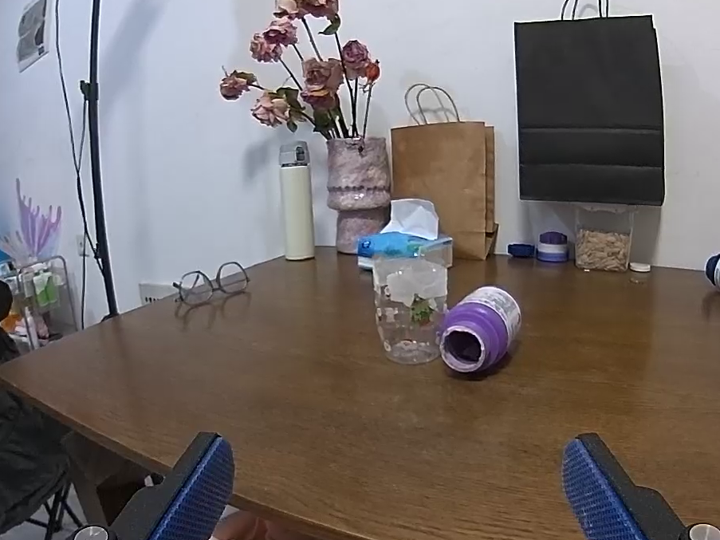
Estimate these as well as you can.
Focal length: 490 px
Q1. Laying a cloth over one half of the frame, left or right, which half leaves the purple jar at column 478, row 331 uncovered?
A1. Left.

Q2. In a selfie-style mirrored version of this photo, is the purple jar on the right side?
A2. No.

